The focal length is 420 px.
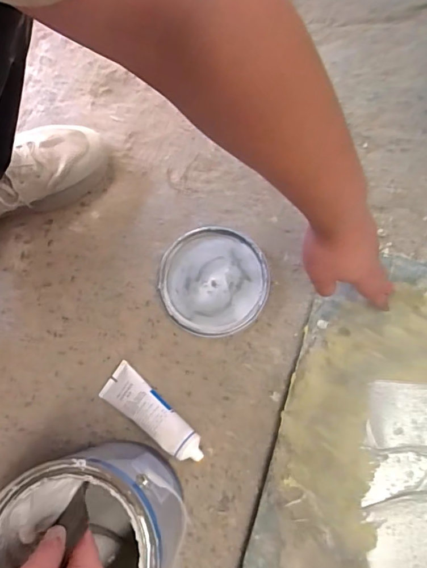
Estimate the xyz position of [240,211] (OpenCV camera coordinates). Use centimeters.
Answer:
(3.7, -10.0, 58.5)

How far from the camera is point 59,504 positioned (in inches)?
15.18

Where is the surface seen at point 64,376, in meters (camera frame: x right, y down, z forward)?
(-0.192, 0.119, 0.543)

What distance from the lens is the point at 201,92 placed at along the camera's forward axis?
235 mm

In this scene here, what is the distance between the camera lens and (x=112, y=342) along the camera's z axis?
0.551 metres

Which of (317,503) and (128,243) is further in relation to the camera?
(128,243)

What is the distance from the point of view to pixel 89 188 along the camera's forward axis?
1.952ft

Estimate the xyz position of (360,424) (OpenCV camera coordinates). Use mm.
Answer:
(171, 163, 492)

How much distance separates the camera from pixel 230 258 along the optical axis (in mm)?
559

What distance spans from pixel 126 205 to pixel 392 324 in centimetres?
38.3

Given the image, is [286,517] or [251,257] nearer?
[286,517]

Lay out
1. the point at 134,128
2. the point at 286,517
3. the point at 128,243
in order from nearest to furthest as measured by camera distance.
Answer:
the point at 286,517 < the point at 128,243 < the point at 134,128

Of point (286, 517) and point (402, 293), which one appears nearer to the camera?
point (286, 517)

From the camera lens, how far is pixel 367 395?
500 millimetres

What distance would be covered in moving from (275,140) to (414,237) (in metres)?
0.376

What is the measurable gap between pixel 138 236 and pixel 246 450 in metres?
0.309

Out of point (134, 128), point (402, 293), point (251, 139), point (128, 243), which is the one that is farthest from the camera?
point (134, 128)

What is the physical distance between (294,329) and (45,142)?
1.347 feet

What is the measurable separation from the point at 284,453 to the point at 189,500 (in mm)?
125

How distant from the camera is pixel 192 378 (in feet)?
1.743

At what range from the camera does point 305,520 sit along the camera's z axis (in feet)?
1.532

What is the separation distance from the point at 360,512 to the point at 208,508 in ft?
0.560

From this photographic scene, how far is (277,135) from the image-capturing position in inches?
10.60
